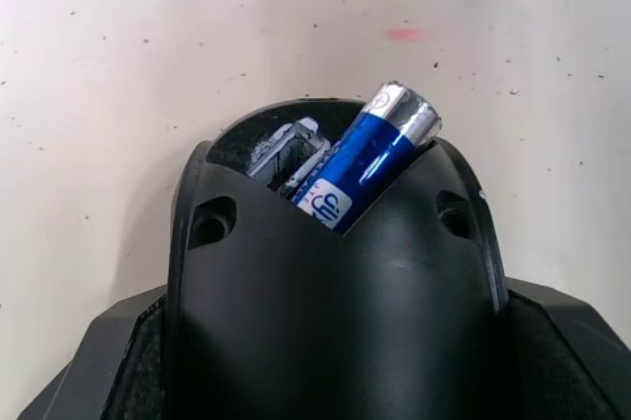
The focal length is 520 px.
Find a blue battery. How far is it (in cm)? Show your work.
Position in the image: (397, 126)
Edges: (317, 219), (420, 97)
Span in pixels = sqrt((420 - 317)^2 + (219 - 97)^2) = 160 px
Real span ≈ 2.9 cm
Depth = focal length * real span / span in pixels = 520 * 2.9 / 160 = 9.4 cm
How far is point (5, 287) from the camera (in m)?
0.105
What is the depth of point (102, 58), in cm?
12.7
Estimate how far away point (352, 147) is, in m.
0.089
